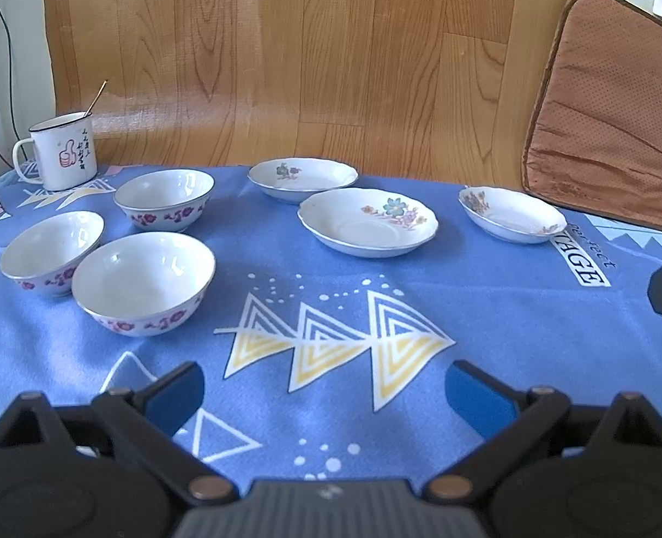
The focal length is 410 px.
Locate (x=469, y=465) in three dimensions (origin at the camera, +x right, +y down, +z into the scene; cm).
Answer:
(2.5, 3.5, 6.3)

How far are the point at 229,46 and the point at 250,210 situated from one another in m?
0.26

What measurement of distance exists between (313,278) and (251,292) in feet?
0.15

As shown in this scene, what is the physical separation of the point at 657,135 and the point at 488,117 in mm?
287

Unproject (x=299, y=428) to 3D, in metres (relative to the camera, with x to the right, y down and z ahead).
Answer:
(-0.016, 0.079, 0.191)

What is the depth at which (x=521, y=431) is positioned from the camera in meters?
0.07

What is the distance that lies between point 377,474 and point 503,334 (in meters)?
0.14

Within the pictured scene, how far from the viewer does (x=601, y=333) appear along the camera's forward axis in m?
0.25

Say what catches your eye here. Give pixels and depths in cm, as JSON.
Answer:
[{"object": "brown cushion", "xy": [621, 120], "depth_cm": 44.4}, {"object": "white enamel mug", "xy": [60, 153], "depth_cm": 40.7}, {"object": "wood-pattern sheet", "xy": [299, 22], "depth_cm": 44.7}]

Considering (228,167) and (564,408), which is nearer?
(564,408)

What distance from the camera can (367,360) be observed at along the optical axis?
231 millimetres

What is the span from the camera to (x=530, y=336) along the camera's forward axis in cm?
24.9

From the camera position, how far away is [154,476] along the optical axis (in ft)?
0.20

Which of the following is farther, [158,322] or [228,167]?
[228,167]

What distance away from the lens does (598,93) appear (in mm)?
431

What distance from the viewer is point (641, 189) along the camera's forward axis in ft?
1.58

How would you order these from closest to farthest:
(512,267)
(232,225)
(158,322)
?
1. (158,322)
2. (512,267)
3. (232,225)

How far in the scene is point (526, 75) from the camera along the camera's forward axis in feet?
1.49
